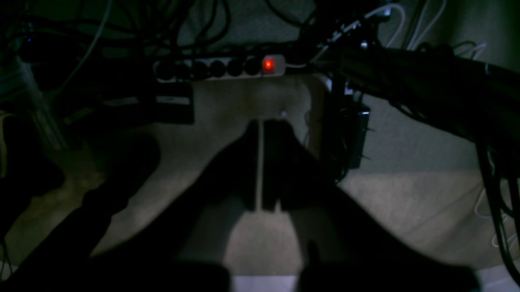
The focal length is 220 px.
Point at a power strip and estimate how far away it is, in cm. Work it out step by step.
Pixel: (222, 68)
Endpoints: (153, 72), (285, 64)
Apparent span = sqrt((285 - 153)^2 + (72 - 64)^2) = 132 px
Actual span ≈ 30.2 cm
Depth = focal length * actual span / apparent span = 220 * 30.2 / 132 = 50.3 cm
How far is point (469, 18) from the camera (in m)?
0.54
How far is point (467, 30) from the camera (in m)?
0.55
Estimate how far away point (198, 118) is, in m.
0.66
